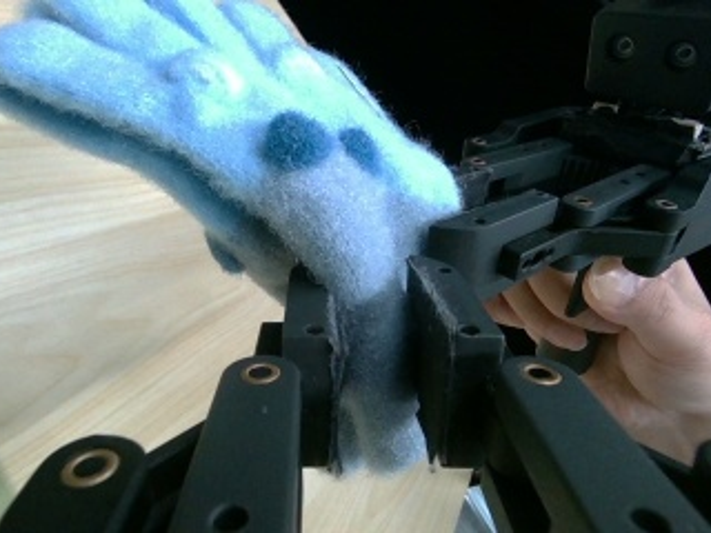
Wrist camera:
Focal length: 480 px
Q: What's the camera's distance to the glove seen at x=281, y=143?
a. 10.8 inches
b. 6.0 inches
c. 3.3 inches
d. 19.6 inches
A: c
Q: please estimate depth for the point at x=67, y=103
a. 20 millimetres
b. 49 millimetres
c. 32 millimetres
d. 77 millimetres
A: d
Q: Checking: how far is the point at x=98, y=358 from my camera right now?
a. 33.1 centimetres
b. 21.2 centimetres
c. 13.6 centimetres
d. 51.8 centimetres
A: b
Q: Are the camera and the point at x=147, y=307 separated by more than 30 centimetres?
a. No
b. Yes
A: a
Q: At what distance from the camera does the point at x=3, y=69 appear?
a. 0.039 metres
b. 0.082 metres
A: b
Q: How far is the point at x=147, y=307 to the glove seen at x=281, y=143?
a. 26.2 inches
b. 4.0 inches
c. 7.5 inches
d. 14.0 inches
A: c
